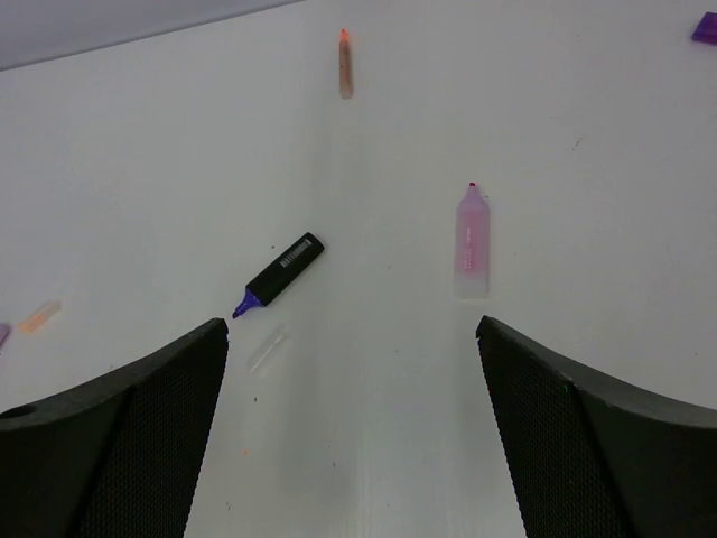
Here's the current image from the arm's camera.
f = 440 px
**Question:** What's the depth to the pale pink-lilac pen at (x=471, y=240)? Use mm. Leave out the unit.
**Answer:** 358

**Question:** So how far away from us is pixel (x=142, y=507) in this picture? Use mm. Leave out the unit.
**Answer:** 91

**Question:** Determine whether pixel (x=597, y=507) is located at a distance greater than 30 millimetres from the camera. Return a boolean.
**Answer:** True

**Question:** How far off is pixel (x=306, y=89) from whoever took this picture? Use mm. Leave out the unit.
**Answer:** 484

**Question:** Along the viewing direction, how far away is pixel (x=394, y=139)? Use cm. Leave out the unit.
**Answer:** 42.2

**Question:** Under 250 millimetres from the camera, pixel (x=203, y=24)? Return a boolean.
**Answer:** False

